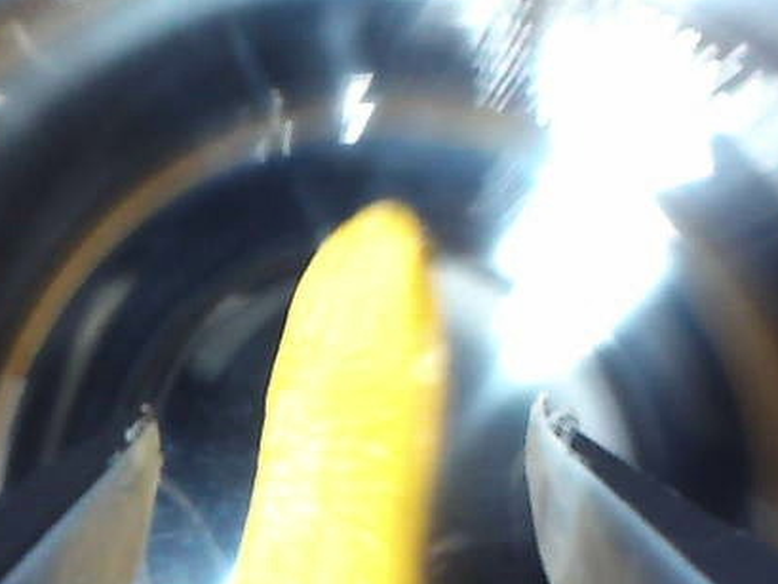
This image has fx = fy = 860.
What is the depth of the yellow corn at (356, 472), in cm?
17.3
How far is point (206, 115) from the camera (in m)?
0.210
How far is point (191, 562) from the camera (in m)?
0.206
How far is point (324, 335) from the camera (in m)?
0.177
